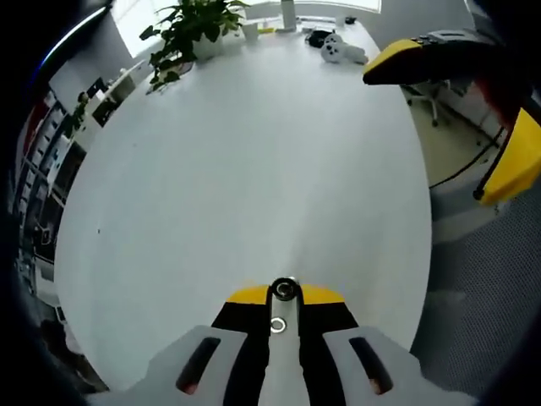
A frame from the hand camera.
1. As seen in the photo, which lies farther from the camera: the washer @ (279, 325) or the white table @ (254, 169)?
the white table
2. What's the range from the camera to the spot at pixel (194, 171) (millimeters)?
250 mm
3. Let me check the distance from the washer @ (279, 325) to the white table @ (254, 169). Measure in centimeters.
19.5 cm
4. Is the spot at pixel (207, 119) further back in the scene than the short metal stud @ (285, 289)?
yes
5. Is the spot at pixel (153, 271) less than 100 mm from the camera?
no
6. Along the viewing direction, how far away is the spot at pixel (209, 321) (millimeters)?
169 mm
